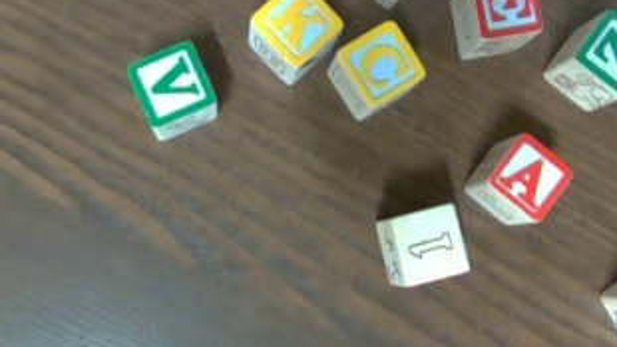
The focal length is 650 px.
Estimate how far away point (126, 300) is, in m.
0.30
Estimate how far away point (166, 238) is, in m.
0.30
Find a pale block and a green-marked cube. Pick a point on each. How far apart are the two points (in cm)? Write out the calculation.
Pale block: pixel (420, 236), depth ≈ 27.6 cm
Green-marked cube: pixel (168, 76), depth ≈ 27.5 cm
Offset in the image plane ≈ 12.7 cm
Depth offset = 27.6 − 27.5 = 0.1 cm
Total distance = √(offset in the image plane² + depth offset²) = √(12.7² + 0.1²) = 12.7 cm
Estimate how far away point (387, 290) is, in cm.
30.5
